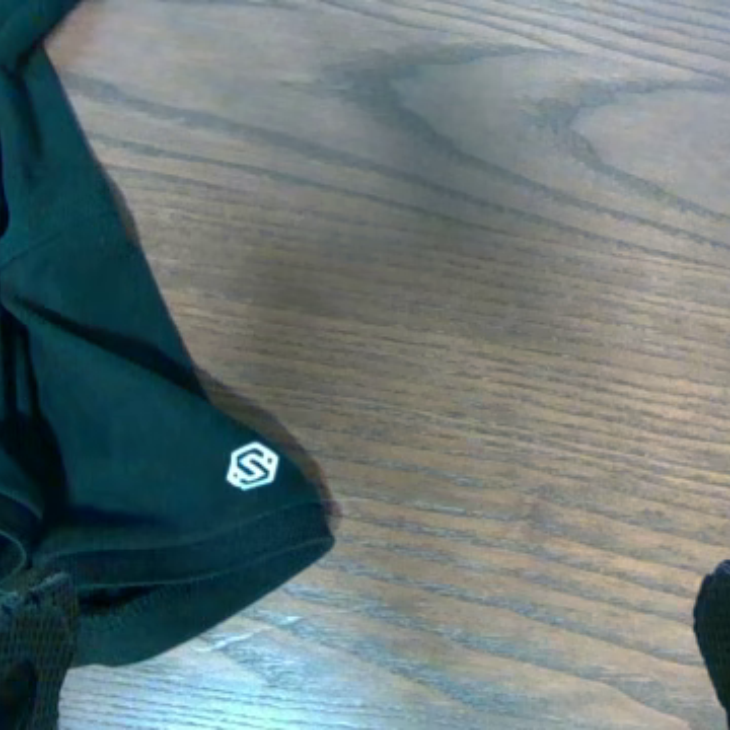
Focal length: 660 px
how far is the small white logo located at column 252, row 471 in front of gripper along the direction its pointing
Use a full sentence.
Ignoring sideways offset, the small white logo located at column 252, row 471 is ahead of the fingertips along the gripper's axis by 12.7 centimetres.
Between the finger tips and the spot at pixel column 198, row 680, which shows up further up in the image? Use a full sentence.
In the image, the finger tips appear further up.
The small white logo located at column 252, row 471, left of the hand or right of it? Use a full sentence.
To line up with the small white logo located at column 252, row 471, the gripper must shift left.
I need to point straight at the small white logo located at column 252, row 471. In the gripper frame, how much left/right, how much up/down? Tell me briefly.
Go 4.9 centimetres to the left and 6.7 centimetres down.
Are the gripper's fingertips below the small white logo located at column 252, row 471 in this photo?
Yes.
